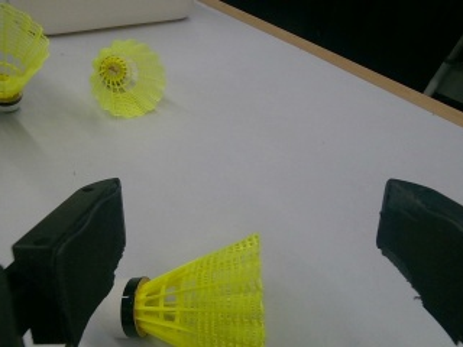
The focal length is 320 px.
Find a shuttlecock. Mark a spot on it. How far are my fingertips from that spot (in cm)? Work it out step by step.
Where the fingertips would meet: at (248, 197), depth ≈ 11.2 cm
Shuttlecock: at (128, 78), depth ≈ 28.0 cm
Ahead = object depth - fingertip depth = 28.0 - 11.2 = 16.8 cm
Right of the fingertips ≈ -9.4 cm
Down from the fingertips ≈ -9.4 cm
Distance = sqrt(ahead^2 + right^2 + down^2) = sqrt(16.8^2 + (-9.4)^2 + (-9.4)^2) = 21.4 cm
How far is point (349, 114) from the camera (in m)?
0.344
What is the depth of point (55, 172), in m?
0.221
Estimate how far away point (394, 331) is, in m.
0.176
